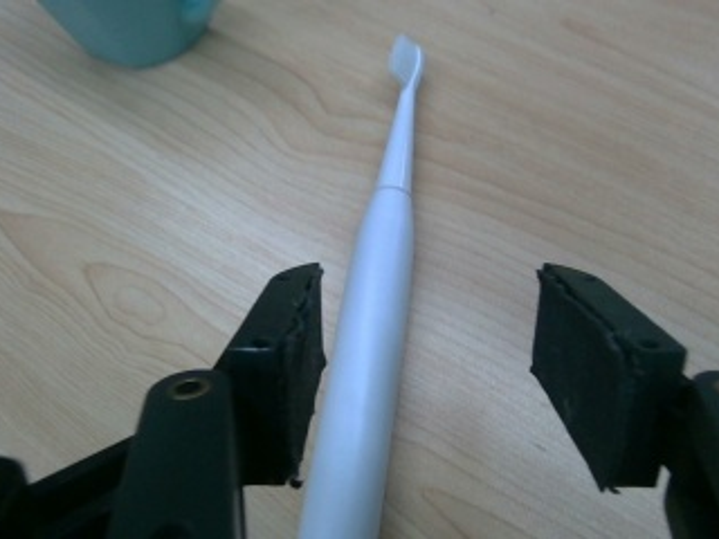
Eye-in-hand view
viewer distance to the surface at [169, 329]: 20 cm
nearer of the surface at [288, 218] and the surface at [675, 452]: the surface at [675, 452]
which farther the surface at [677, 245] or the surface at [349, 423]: the surface at [677, 245]
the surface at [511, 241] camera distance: 20 cm
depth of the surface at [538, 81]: 23 cm
